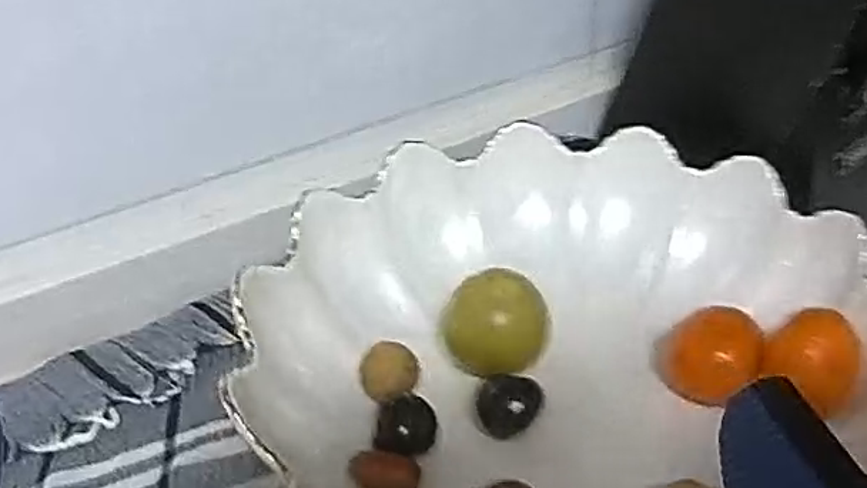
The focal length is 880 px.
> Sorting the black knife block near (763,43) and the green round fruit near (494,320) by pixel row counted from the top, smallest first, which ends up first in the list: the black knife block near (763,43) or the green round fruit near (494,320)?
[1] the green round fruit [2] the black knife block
2
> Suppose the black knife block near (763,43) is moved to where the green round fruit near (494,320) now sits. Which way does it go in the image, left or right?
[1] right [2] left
2
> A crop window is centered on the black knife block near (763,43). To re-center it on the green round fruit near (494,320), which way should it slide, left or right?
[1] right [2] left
2
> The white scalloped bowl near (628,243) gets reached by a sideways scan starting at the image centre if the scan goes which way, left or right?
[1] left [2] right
2
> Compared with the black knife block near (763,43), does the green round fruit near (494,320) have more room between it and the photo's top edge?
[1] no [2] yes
2
